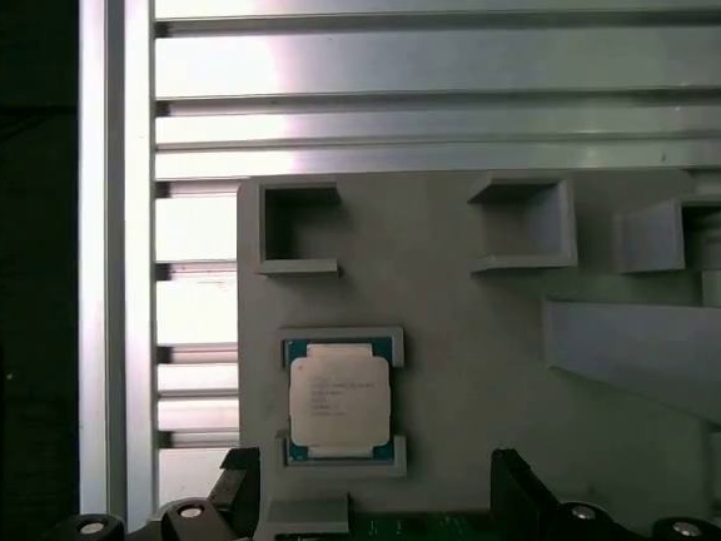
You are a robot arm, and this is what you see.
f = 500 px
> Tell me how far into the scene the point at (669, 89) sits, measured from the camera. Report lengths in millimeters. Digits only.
246
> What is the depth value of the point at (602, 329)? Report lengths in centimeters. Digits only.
18.4
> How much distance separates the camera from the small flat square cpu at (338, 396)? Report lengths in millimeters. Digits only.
214
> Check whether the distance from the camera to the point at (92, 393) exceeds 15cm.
yes
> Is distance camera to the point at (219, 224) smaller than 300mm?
yes
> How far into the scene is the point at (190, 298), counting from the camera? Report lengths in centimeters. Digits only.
23.6
